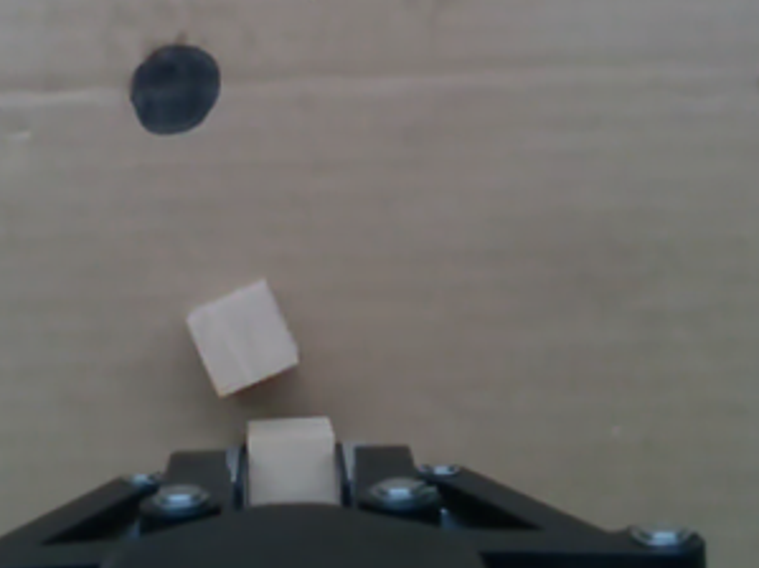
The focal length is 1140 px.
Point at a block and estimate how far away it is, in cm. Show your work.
Pixel: (237, 325)
Opposite edges: (223, 297), (261, 380)
Span in the image = √((261 − 223)² + (380 − 297)²) = 91 px
Actual span ≈ 2.1 cm
Depth = focal length × actual span ÷ span in the image = 1140 × 2.1 ÷ 91 = 26.3 cm
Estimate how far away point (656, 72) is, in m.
0.280
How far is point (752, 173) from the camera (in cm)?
28.0
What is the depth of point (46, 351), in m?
0.276
